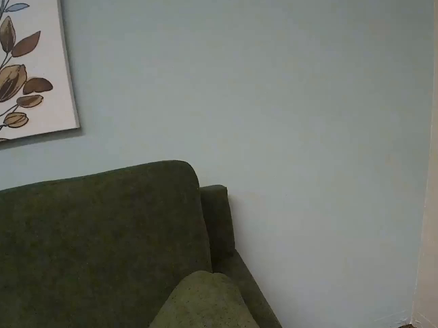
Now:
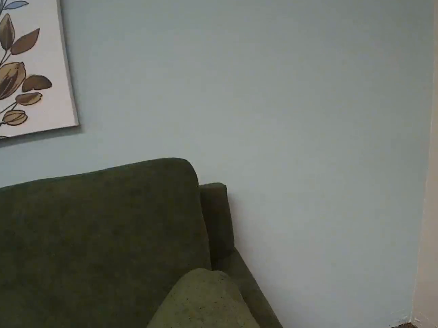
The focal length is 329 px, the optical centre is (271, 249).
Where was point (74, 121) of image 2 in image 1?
[75, 123]
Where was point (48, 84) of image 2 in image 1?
[49, 87]
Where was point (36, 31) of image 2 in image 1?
[37, 34]
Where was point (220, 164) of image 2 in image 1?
[219, 164]
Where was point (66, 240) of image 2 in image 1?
[67, 242]
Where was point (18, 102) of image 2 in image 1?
[19, 104]
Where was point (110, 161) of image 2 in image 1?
[111, 163]
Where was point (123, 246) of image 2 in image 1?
[124, 248]
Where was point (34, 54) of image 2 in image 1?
[35, 56]
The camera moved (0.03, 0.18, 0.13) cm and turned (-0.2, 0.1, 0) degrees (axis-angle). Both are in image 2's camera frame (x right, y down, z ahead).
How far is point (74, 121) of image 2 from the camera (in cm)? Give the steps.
In image 1: (75, 123)
Lens distortion: too large to triangulate
Estimated depth ≈ 85.8 cm
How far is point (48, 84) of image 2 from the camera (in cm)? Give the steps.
In image 1: (49, 87)
Lens distortion: too large to triangulate
Estimated depth ≈ 79.9 cm
